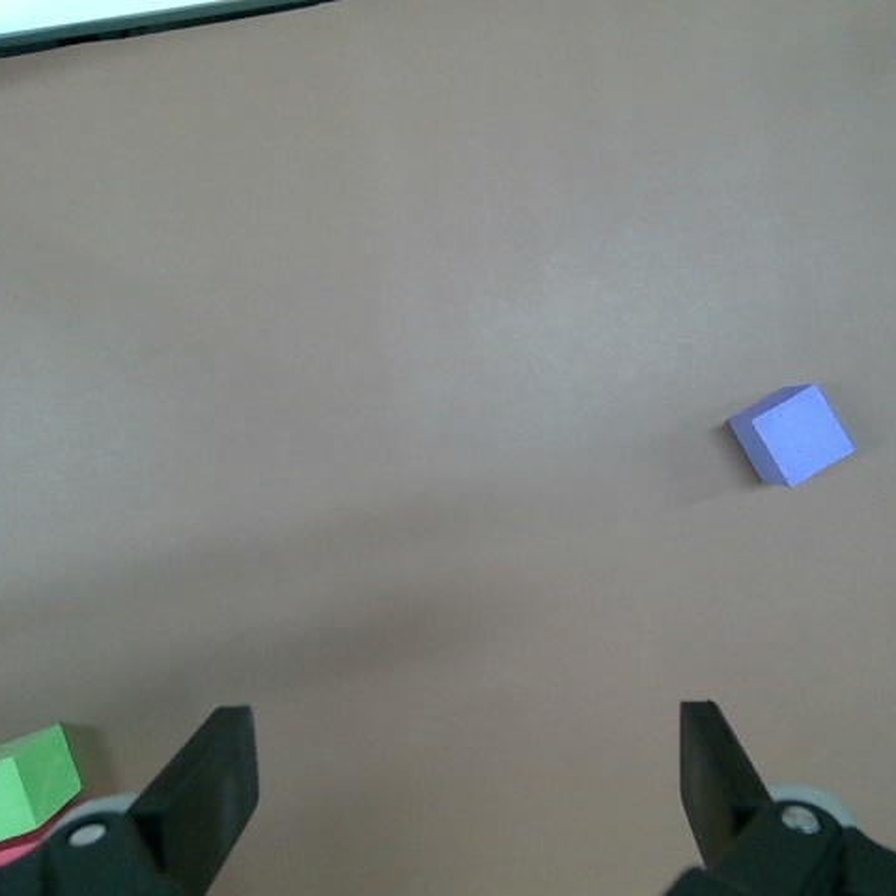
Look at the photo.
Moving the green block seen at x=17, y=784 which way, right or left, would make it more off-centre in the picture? Left.
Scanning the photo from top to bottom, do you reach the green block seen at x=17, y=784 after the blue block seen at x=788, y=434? Yes.
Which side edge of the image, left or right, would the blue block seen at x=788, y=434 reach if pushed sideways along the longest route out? Left.
